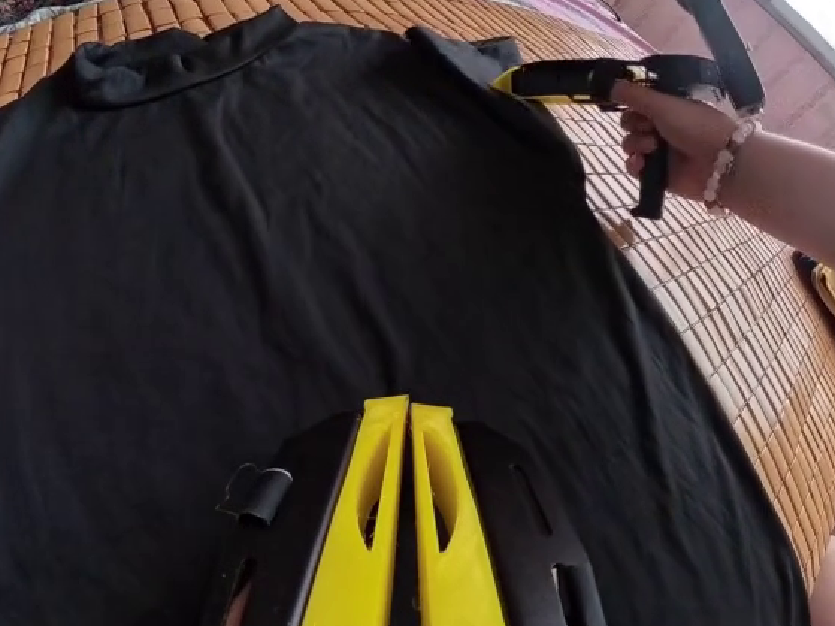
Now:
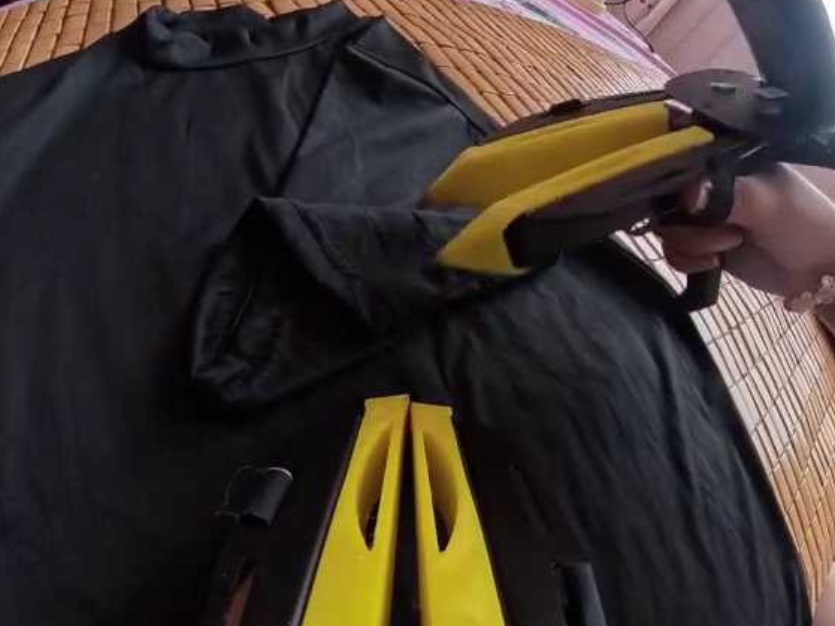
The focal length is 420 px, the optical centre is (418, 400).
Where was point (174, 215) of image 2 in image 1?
[115, 271]
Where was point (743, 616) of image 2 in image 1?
[730, 611]
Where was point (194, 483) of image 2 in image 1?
[158, 543]
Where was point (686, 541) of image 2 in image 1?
[664, 545]
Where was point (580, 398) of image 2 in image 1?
[542, 412]
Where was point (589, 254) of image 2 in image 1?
[550, 253]
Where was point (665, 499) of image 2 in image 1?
[639, 505]
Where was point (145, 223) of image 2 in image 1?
[88, 282]
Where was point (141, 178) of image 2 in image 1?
[81, 234]
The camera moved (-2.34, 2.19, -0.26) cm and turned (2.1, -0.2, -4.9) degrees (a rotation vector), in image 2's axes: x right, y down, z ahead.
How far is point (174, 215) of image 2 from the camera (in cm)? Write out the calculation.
In image 1: (115, 271)
Lens distortion: too large to triangulate
Depth: about 18.1 cm
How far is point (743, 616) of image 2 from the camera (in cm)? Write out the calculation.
In image 1: (730, 611)
Lens distortion: too large to triangulate
Depth: about 22.2 cm
